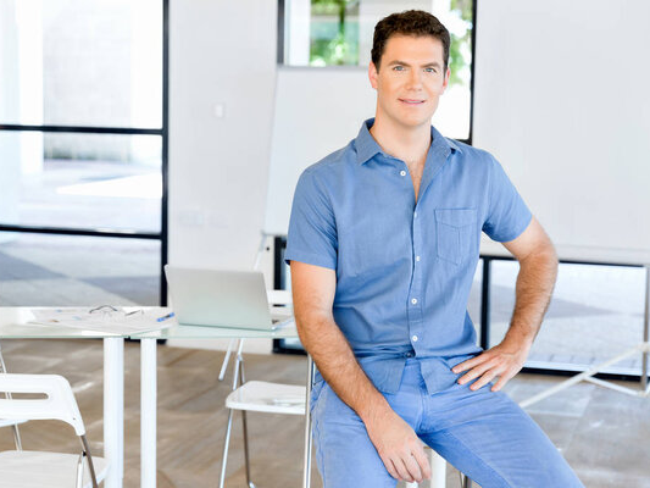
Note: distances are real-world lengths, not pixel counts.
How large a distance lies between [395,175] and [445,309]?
1.08 feet

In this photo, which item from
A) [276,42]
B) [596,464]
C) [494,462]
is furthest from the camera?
[276,42]

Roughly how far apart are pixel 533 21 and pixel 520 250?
2576mm

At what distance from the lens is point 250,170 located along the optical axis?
6014 mm

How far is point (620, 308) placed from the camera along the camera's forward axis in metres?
5.97

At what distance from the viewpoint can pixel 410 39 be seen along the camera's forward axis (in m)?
2.25

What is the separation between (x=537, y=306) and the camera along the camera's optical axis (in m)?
2.41

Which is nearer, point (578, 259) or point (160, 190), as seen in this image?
point (578, 259)

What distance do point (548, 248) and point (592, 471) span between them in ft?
6.07

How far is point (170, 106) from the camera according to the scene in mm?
6147

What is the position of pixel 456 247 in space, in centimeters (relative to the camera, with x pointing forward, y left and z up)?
(231, -30, -1)

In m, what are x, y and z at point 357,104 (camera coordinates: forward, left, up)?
(5.24, -0.17, 0.73)

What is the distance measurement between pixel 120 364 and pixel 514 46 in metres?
2.75

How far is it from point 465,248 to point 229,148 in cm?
388

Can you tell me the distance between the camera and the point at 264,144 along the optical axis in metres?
5.97

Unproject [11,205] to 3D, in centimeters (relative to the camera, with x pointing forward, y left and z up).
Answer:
(662, 209, 26)

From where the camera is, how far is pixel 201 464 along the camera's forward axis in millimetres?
3993

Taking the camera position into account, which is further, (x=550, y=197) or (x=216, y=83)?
(x=216, y=83)

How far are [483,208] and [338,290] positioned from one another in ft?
1.29

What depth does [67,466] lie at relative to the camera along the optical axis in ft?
8.58

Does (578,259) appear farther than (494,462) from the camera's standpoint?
Yes

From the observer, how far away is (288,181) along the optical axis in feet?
17.7

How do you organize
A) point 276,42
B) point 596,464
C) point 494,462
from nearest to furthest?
1. point 494,462
2. point 596,464
3. point 276,42
